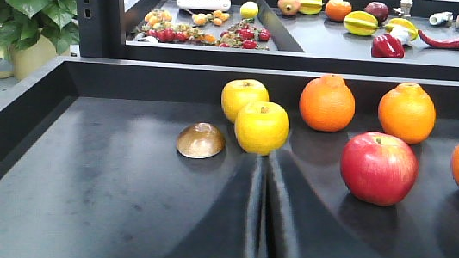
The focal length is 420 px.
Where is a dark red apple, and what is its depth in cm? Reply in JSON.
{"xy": [377, 9], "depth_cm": 144.1}
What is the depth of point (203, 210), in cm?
52.1
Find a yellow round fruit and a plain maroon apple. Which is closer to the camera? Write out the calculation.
Yellow round fruit: at (261, 126), depth ≈ 62.0 cm
Plain maroon apple: at (380, 165), depth ≈ 52.7 cm
Compare the depths: 52.7 < 62.0
Closer: plain maroon apple
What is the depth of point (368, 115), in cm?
81.3
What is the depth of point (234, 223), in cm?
8.0
